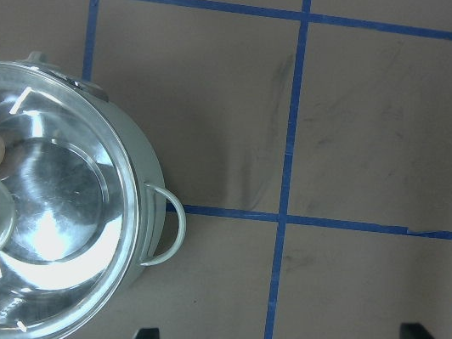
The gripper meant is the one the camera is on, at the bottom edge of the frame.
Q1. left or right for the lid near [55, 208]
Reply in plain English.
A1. I'm going with left.

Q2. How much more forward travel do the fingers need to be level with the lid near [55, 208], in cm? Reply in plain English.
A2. Looks like 25.3 cm.

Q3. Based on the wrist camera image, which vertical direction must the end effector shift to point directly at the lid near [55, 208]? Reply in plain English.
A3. Head up to aim at the lid near [55, 208].

